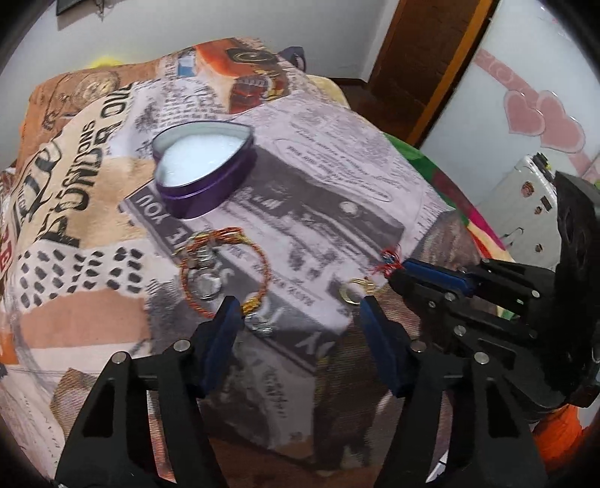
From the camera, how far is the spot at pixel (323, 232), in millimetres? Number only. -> 166
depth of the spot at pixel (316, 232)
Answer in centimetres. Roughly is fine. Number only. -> 17
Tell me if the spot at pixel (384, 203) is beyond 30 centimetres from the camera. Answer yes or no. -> no
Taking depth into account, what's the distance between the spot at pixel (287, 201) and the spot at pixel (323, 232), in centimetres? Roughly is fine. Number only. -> 4
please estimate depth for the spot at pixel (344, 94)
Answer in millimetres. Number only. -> 1633
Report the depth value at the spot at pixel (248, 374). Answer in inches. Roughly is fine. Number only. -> 4
